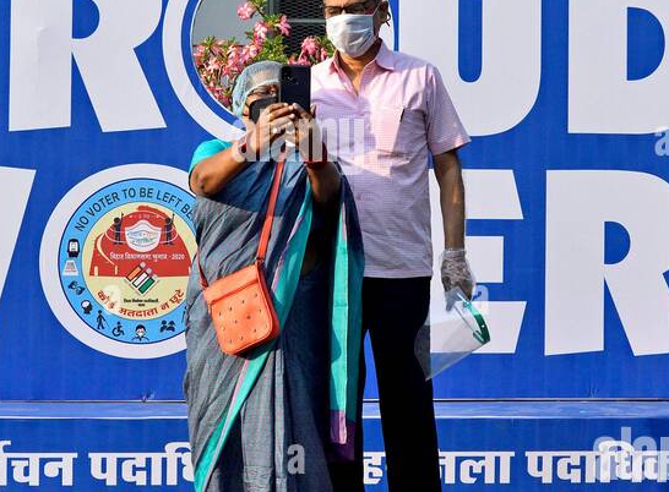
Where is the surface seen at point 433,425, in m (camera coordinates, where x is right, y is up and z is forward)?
(0.33, -0.61, 4.90)

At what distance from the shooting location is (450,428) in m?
5.74

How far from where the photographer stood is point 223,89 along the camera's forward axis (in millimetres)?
7554

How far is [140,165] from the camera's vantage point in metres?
6.06

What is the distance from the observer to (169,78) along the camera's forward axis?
6.10 metres

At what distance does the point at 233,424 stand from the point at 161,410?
124 cm

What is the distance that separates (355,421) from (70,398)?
1.71 metres

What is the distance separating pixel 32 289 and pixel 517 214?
2.09 meters

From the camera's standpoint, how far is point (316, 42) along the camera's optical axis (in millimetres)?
7722

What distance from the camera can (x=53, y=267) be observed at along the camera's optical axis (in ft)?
19.7

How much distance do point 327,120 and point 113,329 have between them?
163 centimetres

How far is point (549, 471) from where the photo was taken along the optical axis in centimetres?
580

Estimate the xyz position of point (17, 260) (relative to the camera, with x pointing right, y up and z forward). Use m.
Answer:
(-1.33, -0.06, 5.98)

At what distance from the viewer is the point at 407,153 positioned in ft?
16.1

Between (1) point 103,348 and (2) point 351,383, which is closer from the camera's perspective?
(2) point 351,383

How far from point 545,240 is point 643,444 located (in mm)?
968

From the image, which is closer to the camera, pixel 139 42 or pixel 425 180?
pixel 425 180

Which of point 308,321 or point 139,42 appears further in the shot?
point 139,42

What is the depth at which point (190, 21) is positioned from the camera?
6.16 metres

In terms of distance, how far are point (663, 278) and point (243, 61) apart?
2435 mm

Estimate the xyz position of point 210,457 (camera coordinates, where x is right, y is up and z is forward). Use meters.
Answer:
(-0.40, -0.68, 4.64)
